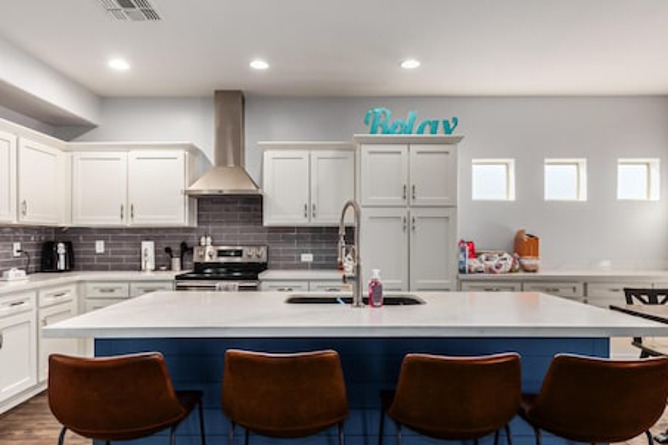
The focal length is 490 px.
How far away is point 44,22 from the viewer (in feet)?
10.8

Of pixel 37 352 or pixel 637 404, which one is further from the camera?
pixel 37 352

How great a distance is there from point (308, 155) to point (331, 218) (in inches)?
26.8

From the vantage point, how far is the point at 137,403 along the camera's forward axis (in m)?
1.77

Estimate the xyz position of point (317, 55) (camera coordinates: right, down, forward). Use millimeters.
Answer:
(-139, -1388, 4021)

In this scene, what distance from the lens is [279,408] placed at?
178 cm

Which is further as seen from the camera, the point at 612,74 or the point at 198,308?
the point at 612,74

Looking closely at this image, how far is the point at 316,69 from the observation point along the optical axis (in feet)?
14.4

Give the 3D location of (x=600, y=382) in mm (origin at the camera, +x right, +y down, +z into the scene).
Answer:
(954, 571, 1813)

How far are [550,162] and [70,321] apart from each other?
199 inches

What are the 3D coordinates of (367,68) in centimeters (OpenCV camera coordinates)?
(30, -138, 436)

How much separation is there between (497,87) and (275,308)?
3.75 metres

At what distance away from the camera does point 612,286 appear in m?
4.81

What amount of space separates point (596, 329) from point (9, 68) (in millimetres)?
4185

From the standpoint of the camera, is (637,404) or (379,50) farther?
(379,50)

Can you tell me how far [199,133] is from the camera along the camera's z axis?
5251mm

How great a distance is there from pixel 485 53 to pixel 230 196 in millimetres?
2873

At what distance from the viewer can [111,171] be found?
485 cm

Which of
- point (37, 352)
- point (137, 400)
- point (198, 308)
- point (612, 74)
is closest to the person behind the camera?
point (137, 400)

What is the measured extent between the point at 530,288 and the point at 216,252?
3177 mm

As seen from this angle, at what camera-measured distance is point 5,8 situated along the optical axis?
10.0 ft

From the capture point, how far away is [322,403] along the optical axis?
1.81 m

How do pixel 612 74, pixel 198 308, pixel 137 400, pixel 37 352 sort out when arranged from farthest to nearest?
pixel 612 74
pixel 37 352
pixel 198 308
pixel 137 400
